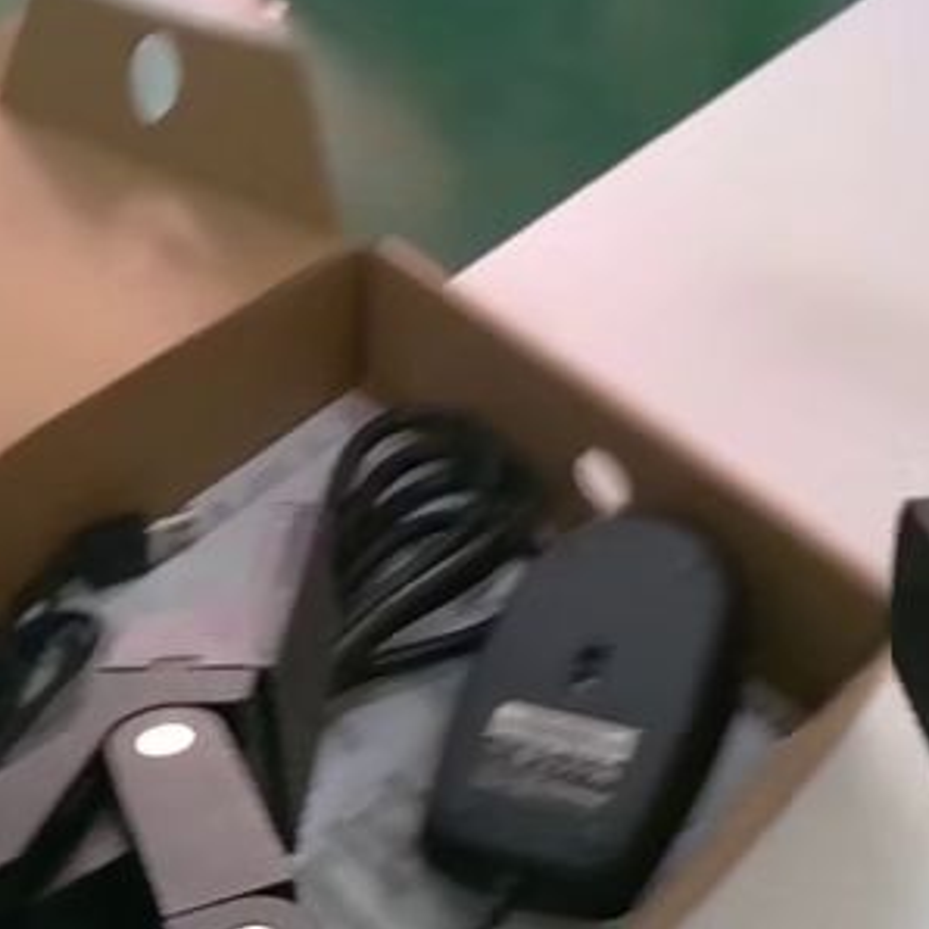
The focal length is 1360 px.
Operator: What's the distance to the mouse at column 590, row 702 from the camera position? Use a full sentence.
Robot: From where the picture was taken, the mouse at column 590, row 702 is about 30.2 centimeters away.
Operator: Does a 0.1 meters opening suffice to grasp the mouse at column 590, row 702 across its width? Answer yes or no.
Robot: Yes
